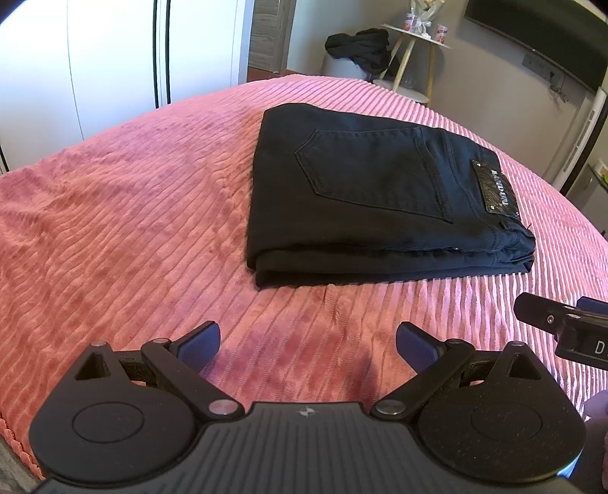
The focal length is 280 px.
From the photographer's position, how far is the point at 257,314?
0.202 meters

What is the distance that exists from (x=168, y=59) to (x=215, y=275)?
1268mm

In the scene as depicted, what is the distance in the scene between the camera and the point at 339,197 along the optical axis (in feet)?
0.809

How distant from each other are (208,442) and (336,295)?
0.179 m

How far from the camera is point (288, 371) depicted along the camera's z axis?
0.178 m

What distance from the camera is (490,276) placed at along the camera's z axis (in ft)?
0.867

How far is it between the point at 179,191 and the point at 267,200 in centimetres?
10.8

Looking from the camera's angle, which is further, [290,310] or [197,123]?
[197,123]

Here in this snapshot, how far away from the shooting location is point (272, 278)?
0.715ft

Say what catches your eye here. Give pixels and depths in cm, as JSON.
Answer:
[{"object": "pink ribbed bedspread", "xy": [133, 227], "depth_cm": 23.5}, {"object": "black pants", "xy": [380, 205], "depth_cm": 24.6}]

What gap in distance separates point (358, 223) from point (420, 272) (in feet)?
0.248

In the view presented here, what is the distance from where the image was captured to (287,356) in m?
0.185

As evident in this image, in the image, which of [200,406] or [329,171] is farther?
[329,171]

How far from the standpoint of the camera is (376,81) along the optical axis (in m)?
1.616

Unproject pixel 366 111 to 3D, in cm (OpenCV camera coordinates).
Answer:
(11.6, -29.3, 50.5)

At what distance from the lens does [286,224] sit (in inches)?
8.61

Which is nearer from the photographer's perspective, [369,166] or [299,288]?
[299,288]

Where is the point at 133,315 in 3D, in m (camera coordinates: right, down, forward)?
(-0.133, 0.044, 0.186)
